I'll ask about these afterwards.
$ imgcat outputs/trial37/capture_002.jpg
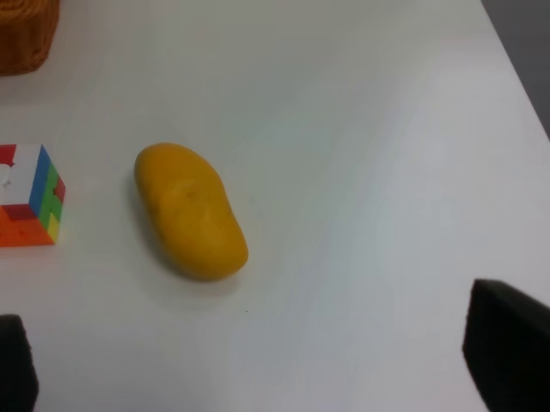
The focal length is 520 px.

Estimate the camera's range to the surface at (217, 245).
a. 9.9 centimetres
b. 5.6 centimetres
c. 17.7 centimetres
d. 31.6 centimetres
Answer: d
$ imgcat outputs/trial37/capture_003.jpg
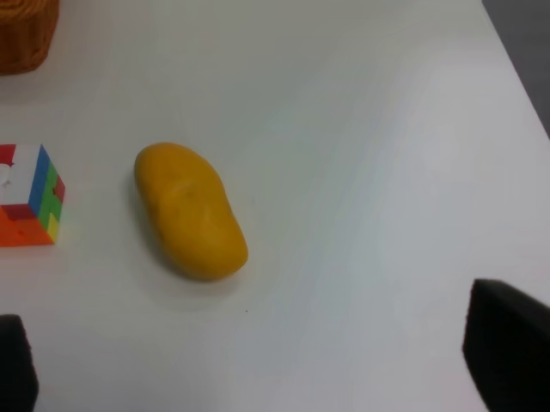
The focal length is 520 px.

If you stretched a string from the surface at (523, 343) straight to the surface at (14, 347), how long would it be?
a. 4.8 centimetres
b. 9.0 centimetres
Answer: b
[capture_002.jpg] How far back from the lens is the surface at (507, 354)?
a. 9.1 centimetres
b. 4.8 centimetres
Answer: a
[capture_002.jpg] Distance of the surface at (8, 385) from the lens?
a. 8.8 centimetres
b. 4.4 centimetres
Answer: a
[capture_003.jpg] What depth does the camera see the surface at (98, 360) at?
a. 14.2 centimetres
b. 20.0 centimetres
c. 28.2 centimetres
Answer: c
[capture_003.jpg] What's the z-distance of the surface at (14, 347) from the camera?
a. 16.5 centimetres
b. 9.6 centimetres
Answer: b
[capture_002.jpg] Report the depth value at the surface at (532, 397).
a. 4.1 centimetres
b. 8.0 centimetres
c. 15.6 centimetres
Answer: b
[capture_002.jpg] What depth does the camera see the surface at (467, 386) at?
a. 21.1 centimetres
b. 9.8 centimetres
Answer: b
